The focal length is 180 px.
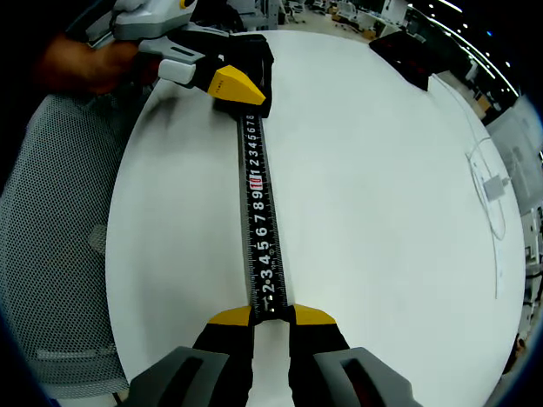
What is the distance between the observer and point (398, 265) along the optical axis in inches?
5.25

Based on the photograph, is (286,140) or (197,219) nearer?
(197,219)

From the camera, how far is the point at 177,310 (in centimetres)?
11.7

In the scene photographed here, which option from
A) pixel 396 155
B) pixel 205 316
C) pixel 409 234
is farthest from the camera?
pixel 396 155

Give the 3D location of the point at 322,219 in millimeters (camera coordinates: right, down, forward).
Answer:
(42, 13, 147)

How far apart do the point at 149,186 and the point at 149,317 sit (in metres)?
0.126

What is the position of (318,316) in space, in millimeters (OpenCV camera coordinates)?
(25, 60, 82)

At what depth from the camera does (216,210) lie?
0.148 metres

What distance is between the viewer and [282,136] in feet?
0.578

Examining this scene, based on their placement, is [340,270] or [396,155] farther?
[396,155]

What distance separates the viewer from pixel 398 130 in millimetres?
191

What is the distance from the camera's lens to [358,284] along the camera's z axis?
12.8cm

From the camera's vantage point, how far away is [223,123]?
184 millimetres

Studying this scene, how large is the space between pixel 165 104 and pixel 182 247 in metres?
0.205

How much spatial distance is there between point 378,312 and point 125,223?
251 millimetres

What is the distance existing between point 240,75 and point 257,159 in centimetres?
8.0

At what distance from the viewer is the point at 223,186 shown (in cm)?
15.6

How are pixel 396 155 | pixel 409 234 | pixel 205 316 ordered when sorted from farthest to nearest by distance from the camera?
pixel 396 155 > pixel 409 234 > pixel 205 316

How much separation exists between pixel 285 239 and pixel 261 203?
35 millimetres

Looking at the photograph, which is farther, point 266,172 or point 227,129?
point 227,129

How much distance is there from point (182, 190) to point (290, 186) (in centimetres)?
9.7

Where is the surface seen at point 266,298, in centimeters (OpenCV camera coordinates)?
(-0.3, 5.8, 10.3)

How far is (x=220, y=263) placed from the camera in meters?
0.133
